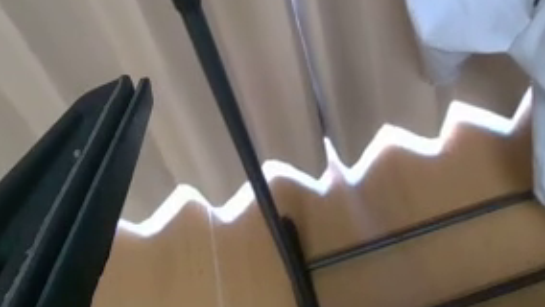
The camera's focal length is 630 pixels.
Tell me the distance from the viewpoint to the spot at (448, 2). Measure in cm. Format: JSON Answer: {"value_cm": 66.9}
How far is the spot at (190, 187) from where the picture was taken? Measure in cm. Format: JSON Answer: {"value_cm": 115.4}
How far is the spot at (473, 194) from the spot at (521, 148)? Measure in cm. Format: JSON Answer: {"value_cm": 15.1}
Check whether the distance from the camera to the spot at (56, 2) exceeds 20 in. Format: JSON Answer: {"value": true}
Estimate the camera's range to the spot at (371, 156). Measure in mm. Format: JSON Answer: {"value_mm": 1242}
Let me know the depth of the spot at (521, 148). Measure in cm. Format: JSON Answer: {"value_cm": 121.2}
